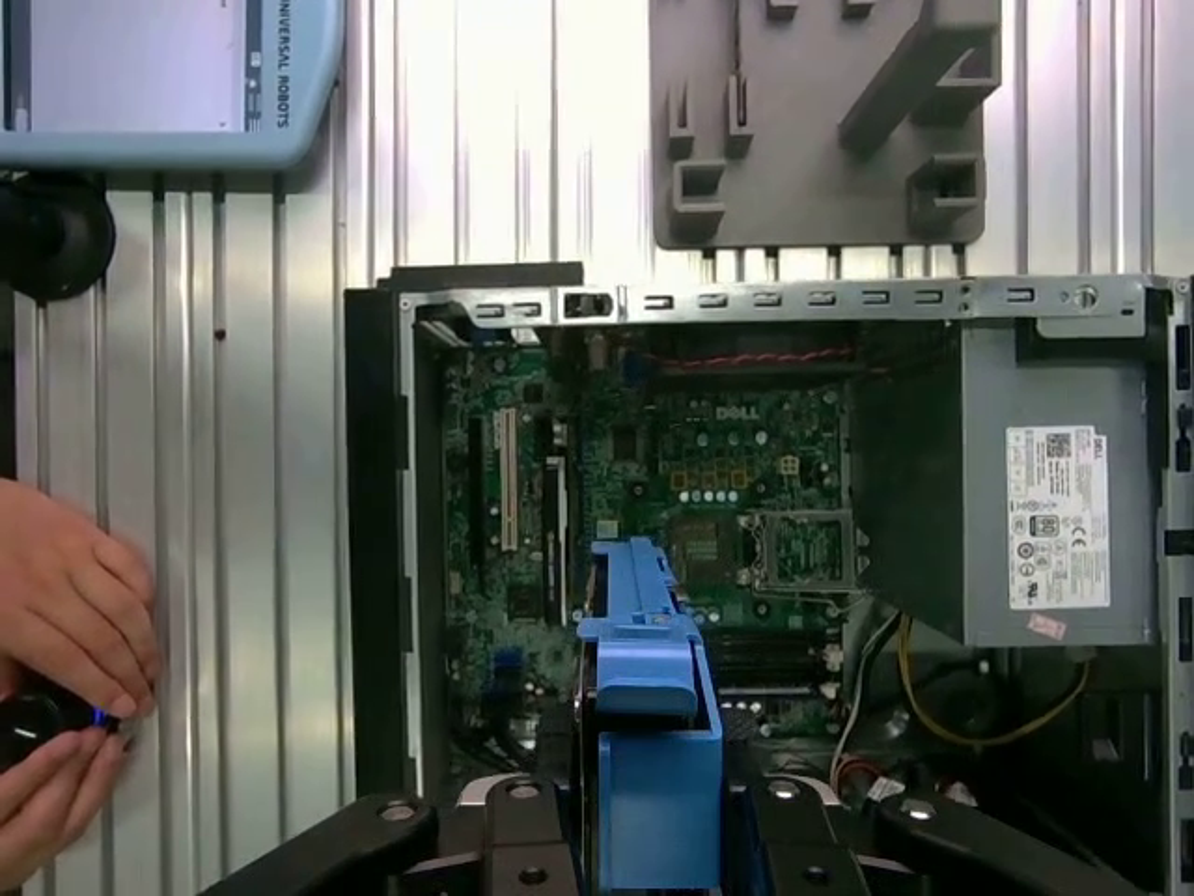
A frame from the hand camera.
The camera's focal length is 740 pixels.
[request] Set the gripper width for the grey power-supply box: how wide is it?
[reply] 14.9 cm wide.
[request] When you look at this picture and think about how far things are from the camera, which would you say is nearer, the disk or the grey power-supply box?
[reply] The disk is the nearer one.
